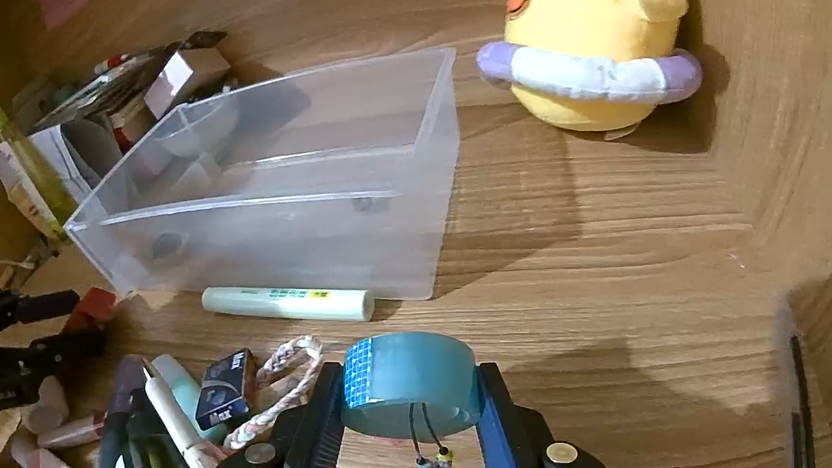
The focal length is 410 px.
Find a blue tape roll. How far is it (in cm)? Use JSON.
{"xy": [414, 385], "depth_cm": 9.7}
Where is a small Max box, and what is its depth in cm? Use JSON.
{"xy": [227, 389], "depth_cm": 16.8}
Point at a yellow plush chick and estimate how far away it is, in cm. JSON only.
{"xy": [594, 32], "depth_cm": 18.6}
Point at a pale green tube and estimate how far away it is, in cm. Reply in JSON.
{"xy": [287, 302], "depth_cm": 20.6}
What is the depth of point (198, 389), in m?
0.18
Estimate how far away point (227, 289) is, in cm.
22.3
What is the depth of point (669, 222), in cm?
20.0
